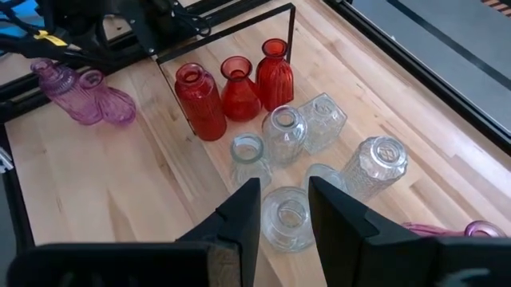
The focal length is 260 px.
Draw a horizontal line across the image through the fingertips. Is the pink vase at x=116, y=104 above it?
Yes.

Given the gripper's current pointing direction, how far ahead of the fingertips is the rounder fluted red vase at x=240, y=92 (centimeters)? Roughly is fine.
Something like 28 cm.

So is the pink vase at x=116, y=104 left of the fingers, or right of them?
Left, I think.

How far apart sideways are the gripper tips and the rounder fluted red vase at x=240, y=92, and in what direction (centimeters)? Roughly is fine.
4 cm to the left, approximately.

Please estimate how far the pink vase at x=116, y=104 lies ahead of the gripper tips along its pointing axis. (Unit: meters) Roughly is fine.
0.34 m ahead.

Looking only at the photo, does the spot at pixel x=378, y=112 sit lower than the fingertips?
No.

